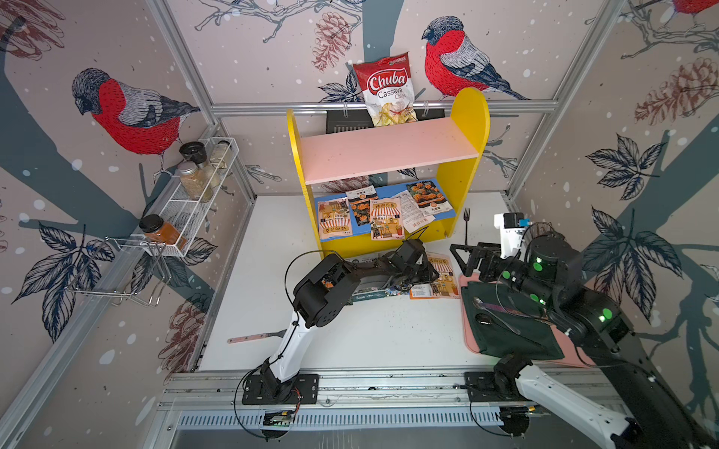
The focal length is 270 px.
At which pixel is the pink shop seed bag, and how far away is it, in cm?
(387, 223), 94.1 cm
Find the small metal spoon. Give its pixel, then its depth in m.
(481, 307), 0.883 m
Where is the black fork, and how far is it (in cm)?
(467, 211), 115.7 cm
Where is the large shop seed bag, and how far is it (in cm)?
(335, 214), 96.3 cm
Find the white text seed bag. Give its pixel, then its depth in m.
(413, 219), 0.947 m
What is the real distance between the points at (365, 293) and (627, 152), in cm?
83.9
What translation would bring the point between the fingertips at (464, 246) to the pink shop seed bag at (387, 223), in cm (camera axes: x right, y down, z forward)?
-16.0, -4.3, 30.3
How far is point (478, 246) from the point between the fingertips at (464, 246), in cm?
4.7
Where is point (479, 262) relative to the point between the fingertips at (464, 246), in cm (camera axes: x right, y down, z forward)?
-0.2, 2.3, -8.8
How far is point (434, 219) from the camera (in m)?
0.948
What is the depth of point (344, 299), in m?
0.550
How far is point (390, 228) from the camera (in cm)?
92.8
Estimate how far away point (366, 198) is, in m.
1.012
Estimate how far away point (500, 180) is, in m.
1.241
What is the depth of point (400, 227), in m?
0.932
